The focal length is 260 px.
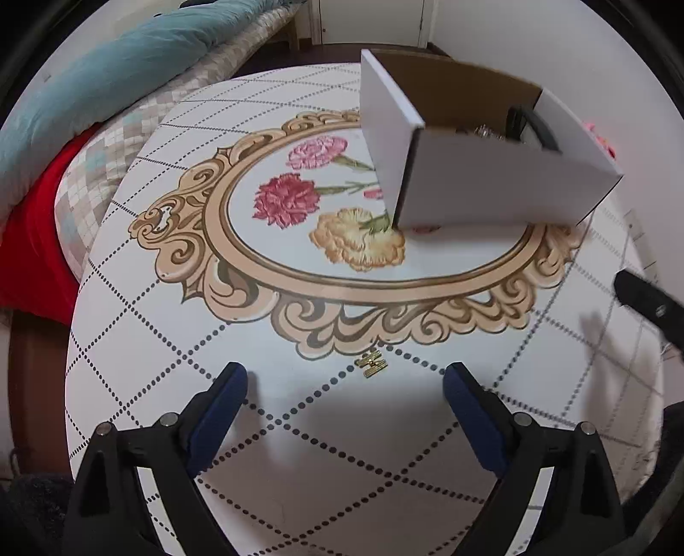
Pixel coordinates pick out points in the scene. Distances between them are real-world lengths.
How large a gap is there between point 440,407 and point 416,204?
0.100 m

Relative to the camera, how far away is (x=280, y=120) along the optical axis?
19.2cm

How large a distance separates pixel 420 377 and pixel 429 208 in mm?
86

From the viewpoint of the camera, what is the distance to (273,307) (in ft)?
0.420

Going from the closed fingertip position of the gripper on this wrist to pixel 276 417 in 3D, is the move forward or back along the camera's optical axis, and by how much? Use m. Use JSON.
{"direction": "back", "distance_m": 0.023}

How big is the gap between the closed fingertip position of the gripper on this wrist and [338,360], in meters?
0.013

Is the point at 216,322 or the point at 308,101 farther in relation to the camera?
the point at 308,101

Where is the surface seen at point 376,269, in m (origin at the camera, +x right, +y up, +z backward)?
(0.017, 0.011, -0.135)

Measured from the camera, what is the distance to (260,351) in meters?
0.120

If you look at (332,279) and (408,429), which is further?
(332,279)

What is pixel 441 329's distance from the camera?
0.403 ft

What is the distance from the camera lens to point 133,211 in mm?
158

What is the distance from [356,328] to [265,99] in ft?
0.816

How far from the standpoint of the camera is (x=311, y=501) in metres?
0.092

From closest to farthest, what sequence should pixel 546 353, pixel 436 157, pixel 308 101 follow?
1. pixel 436 157
2. pixel 546 353
3. pixel 308 101

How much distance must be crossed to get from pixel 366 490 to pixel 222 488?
71 mm

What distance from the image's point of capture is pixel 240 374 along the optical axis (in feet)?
0.341

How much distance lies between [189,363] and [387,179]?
5.76 inches

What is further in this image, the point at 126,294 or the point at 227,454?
the point at 126,294

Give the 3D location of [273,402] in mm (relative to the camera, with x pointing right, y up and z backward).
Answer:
(-33, -52, -110)

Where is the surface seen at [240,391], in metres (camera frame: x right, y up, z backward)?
(-0.045, -0.044, -0.102)

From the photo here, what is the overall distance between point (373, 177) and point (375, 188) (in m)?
0.011

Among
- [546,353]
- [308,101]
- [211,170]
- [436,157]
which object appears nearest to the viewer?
[436,157]

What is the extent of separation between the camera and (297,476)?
97mm

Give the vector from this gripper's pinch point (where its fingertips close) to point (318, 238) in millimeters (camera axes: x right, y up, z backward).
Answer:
(-14, 63, -12)

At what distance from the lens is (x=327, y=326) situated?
124 mm

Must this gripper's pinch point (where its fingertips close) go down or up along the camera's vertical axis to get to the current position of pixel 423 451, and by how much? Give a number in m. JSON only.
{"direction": "down", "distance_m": 0.040}
